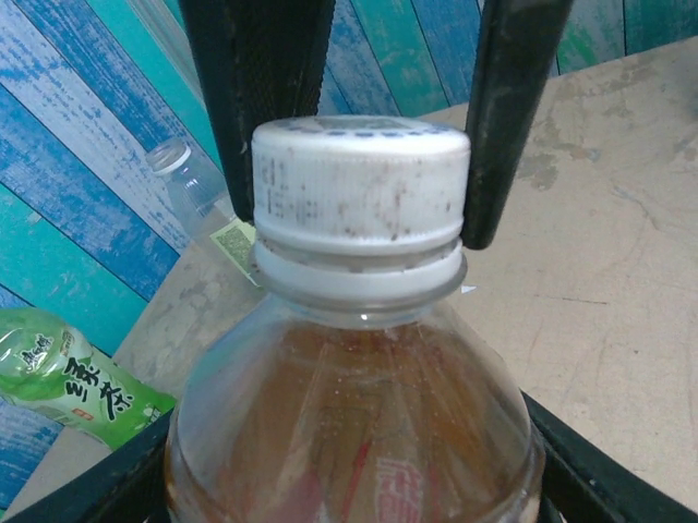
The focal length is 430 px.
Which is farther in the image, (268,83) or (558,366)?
(558,366)

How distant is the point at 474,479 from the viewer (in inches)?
2.26

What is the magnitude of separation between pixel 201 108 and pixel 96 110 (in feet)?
0.658

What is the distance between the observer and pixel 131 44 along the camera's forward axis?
670mm

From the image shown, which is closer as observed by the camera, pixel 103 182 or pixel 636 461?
pixel 636 461

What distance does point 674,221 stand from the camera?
0.330 metres

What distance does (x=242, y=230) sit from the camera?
417 mm

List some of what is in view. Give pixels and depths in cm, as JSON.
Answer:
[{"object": "red label", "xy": [399, 493], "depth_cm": 5.4}, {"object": "cap", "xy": [360, 180], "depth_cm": 4.6}]

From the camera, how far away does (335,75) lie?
69.9 cm

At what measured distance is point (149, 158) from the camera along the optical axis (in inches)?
15.12

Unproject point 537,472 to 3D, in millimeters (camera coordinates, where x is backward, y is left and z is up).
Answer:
(-64, -28, -32)

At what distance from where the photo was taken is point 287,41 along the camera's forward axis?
7.0cm

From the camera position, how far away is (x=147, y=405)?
0.377 meters

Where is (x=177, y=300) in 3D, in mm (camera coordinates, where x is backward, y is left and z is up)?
(-590, 242, -53)

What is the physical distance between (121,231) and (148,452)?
63.7 cm

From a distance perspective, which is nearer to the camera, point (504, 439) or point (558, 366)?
point (504, 439)

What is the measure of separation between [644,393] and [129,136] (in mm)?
706
